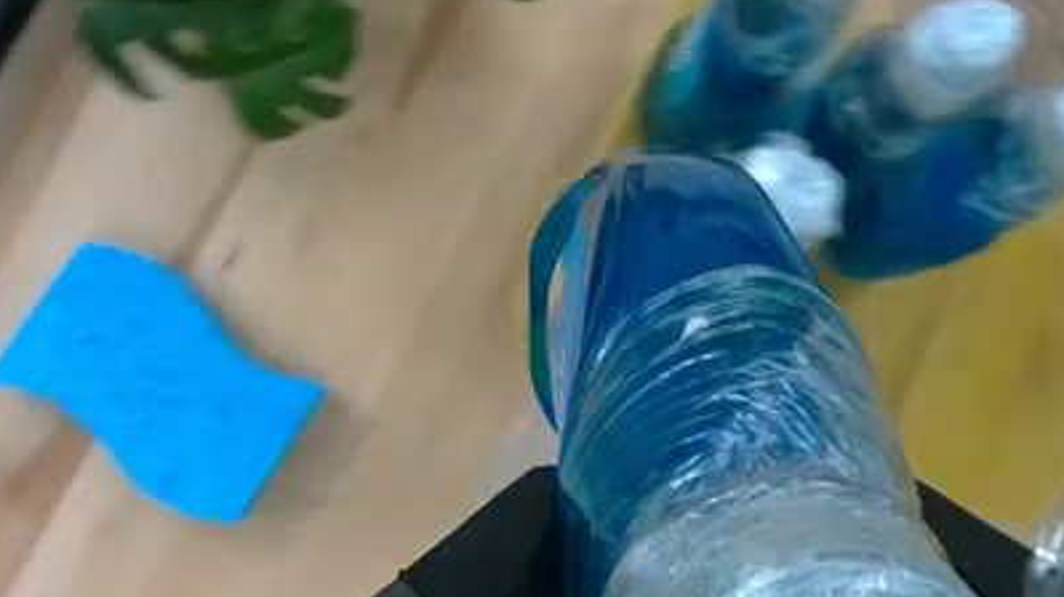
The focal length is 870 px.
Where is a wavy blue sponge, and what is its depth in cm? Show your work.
Location: (124, 350)
Edges: (43, 299), (276, 464)
Size in pixels = √((276 - 43)² + (464 - 299)²) = 286 px
Real size ≈ 10.3 cm
Depth = focal length × real size / size in pixels = 870 × 10.3 / 286 = 31.3 cm
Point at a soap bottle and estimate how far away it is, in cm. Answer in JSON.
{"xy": [1006, 158], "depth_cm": 28.7}
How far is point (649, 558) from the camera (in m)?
0.066
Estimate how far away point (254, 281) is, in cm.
35.1
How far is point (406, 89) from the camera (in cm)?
36.7
